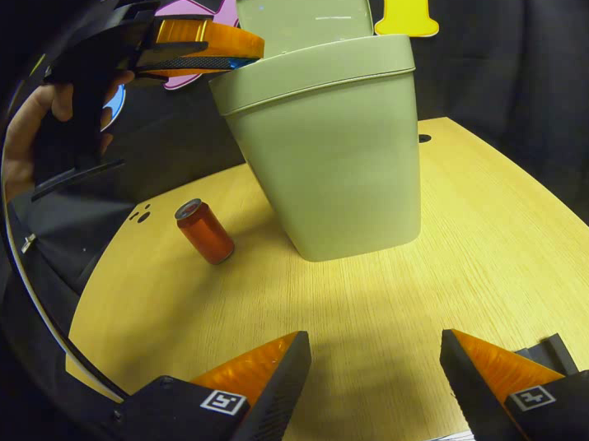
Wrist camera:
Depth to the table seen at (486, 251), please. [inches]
I'd estimate 9.9in.
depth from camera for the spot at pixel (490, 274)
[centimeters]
The spot at pixel (490, 274) sits about 22.7cm away.
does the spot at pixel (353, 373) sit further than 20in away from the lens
No
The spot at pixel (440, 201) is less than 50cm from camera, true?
Yes
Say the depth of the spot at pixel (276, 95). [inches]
The camera is 8.3in from the spot at pixel (276, 95).
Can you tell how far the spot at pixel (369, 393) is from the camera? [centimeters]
About 18.9cm.
